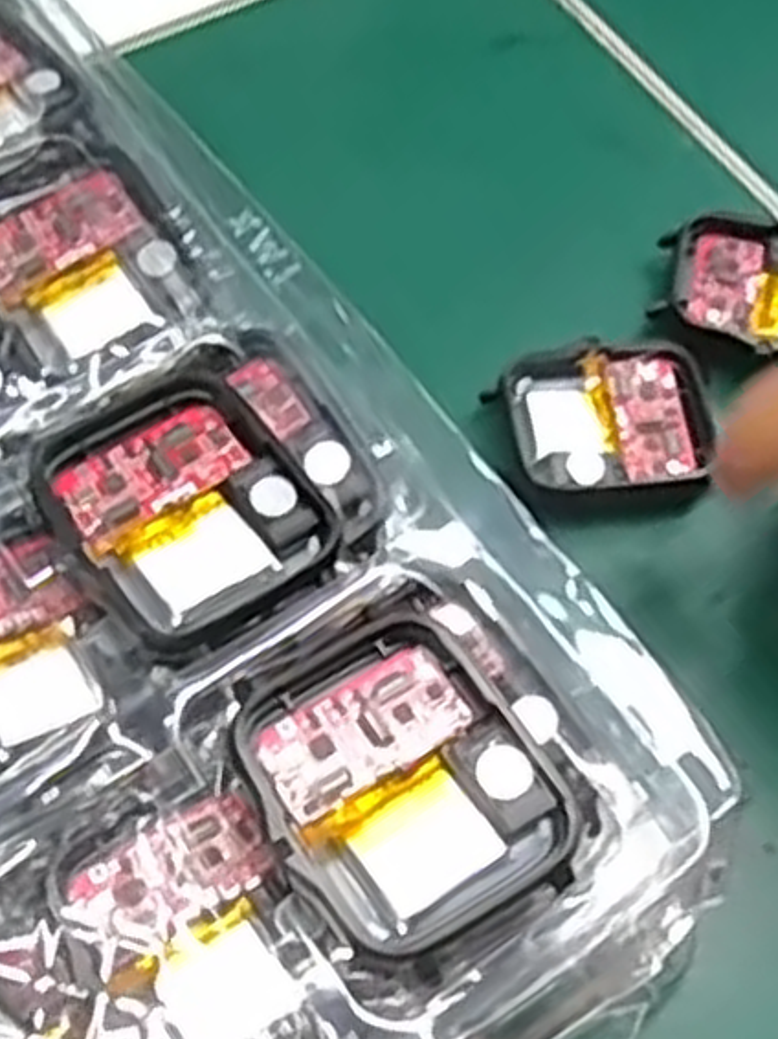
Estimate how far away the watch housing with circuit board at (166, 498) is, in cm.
20.5
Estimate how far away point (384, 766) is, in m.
0.176
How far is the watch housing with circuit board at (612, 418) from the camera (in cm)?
27.5
